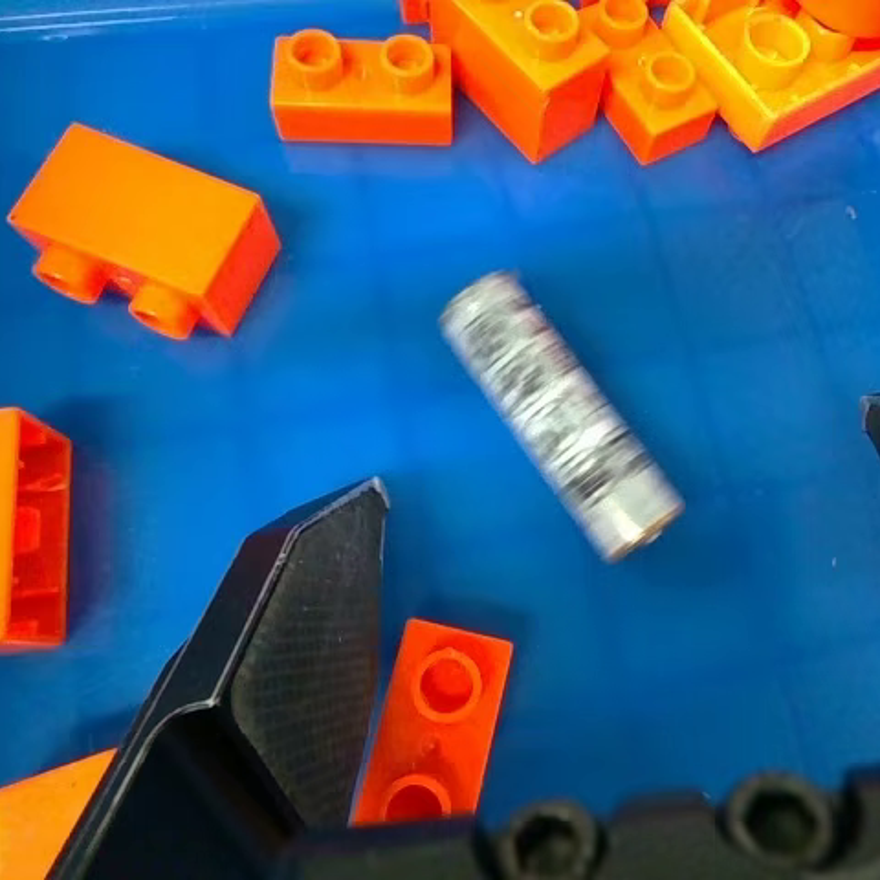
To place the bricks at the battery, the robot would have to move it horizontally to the right in the image.
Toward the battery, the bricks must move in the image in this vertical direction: down.
